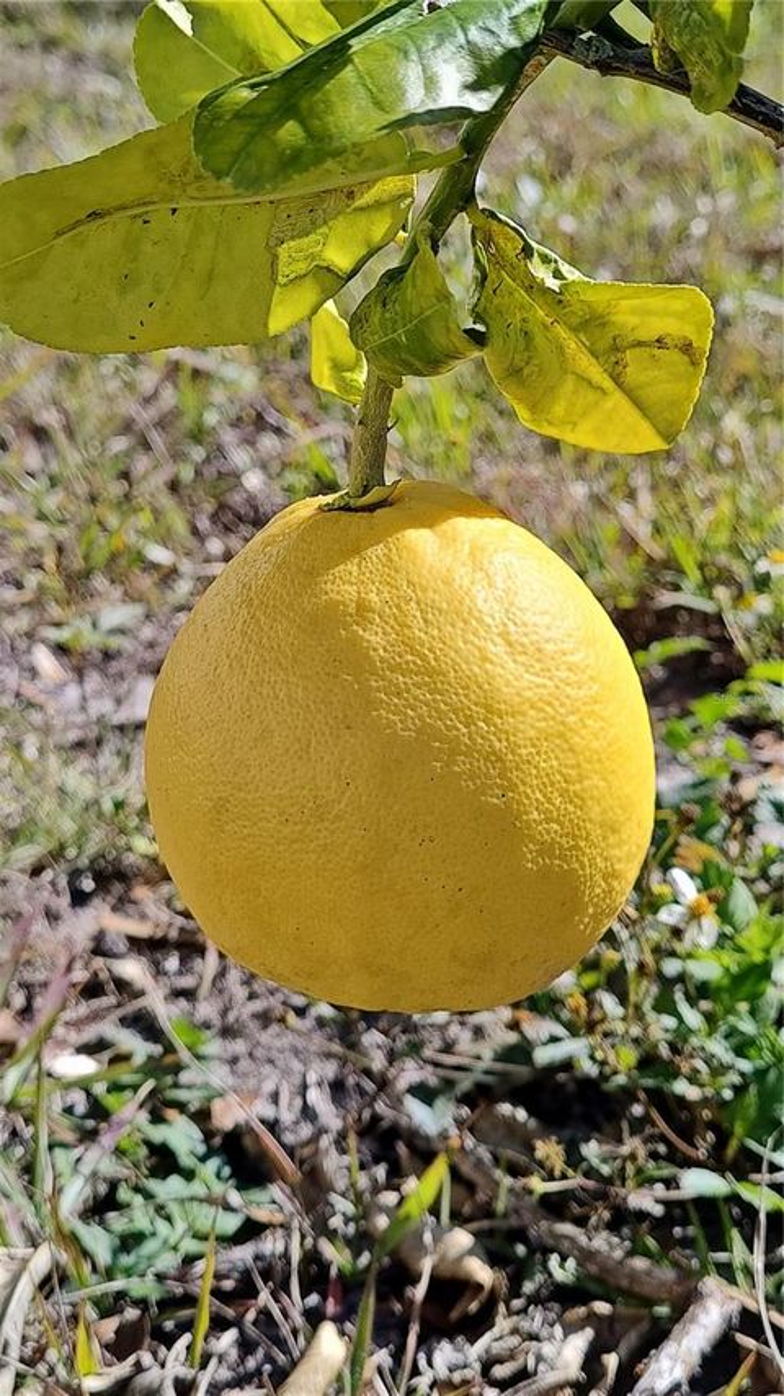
**Question:** Kindly provide the distance between the broad green leaf at x=587, y=345 and the yellow lemon at x=402, y=758. I need it in inches. A rough figure will do. Number only.
**Answer:** 4

**Question:** How far away from the viewer does the lemon stem at x=436, y=222 sit (inches)? A rough figure will do. Number only.
**Answer:** 18

**Question:** What distance is the yellow lemon from the camera at (inches)? A rough figure will do. Number only.
**Answer:** 18

**Question:** How far into the scene is the broad green leaf at x=587, y=345, counting from the camera (inches)? A rough figure will do. Number only.
**Answer:** 19

**Question:** Distance of point x=448, y=836 from the lens (inches)? A rough figure will do. Number only.
**Answer:** 19

